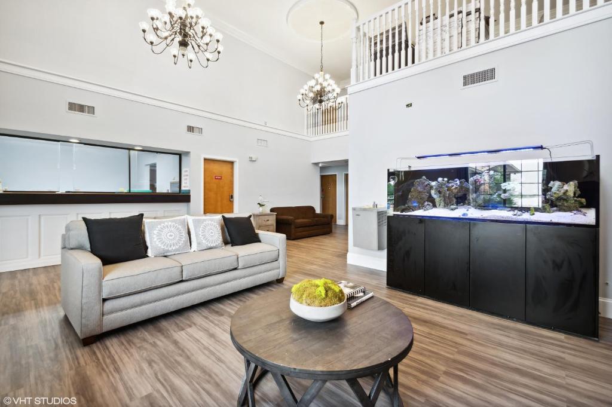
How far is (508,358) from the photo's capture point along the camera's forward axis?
190 cm

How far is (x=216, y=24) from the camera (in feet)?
20.4

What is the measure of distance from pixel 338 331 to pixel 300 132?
25.6ft

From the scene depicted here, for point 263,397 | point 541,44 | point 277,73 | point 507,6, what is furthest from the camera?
point 277,73

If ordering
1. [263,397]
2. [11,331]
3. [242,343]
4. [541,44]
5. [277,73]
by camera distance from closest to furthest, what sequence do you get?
[242,343], [263,397], [11,331], [541,44], [277,73]

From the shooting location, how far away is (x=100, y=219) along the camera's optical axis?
8.71 ft

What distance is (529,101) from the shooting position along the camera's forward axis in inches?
117

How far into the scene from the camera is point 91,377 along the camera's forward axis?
1.68 m

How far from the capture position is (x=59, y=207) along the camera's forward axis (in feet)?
14.6

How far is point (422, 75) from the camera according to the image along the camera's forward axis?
12.3ft

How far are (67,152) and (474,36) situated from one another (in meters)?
6.74

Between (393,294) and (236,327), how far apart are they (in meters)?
2.28

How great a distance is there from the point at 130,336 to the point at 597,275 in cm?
384

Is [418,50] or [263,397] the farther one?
[418,50]

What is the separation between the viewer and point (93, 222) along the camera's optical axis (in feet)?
8.44

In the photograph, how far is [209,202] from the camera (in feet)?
21.1

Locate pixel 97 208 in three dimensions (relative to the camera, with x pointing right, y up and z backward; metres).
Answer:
(-3.81, -0.10, -4.82)

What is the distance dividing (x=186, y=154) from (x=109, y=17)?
106 inches

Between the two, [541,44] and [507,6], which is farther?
[507,6]

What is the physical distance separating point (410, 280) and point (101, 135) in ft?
18.2

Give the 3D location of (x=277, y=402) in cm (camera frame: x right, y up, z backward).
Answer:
(-17, -113, -151)

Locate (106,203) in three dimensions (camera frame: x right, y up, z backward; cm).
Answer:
(-364, 0, -483)

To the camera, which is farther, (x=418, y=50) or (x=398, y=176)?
(x=418, y=50)
